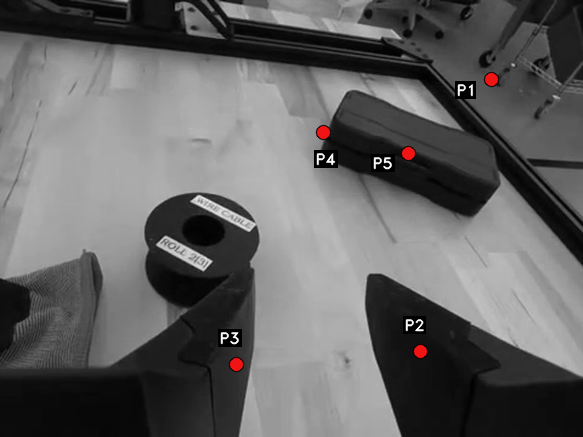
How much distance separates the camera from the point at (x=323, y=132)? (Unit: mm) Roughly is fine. ~405 mm
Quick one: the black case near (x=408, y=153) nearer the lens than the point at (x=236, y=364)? no
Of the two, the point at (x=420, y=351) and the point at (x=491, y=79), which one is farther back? the point at (x=491, y=79)
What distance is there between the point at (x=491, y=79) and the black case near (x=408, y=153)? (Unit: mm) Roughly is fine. ~3008 mm
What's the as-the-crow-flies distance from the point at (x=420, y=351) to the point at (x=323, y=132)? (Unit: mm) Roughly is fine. ~348 mm
